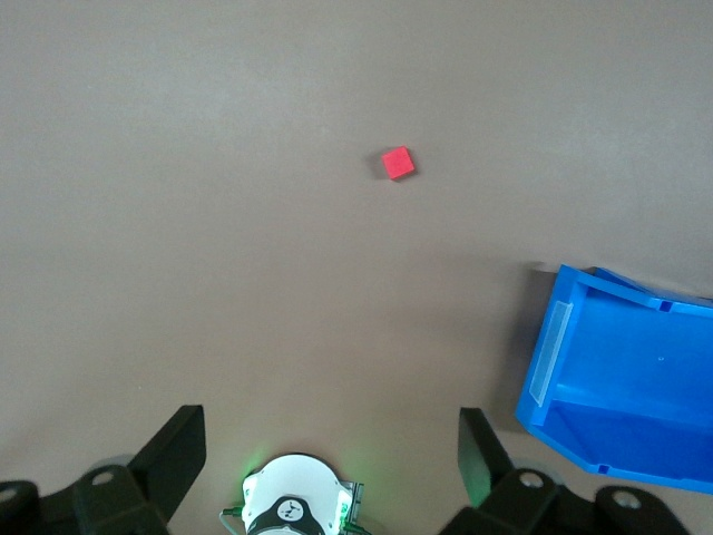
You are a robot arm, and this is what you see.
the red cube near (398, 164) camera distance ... 58 centimetres.
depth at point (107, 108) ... 60 centimetres.
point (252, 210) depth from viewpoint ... 62 centimetres.
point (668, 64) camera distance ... 55 centimetres.
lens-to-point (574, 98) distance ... 57 centimetres.
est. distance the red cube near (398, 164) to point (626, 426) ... 51 centimetres.
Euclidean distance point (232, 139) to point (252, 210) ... 10 centimetres.
